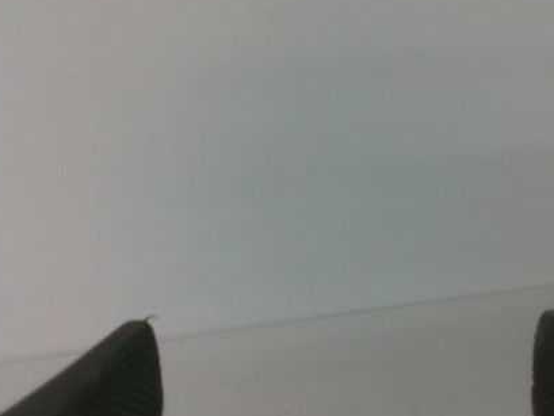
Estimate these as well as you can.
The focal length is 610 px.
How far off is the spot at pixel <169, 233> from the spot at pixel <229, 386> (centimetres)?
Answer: 15.4 centimetres
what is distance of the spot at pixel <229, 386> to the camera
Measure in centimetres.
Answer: 58.2 centimetres
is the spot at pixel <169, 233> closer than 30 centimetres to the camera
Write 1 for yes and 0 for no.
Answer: 0
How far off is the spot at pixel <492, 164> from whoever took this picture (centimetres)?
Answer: 60.4 centimetres
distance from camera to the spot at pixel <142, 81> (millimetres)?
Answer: 520 millimetres
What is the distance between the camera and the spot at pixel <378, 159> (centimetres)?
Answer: 58.2 centimetres
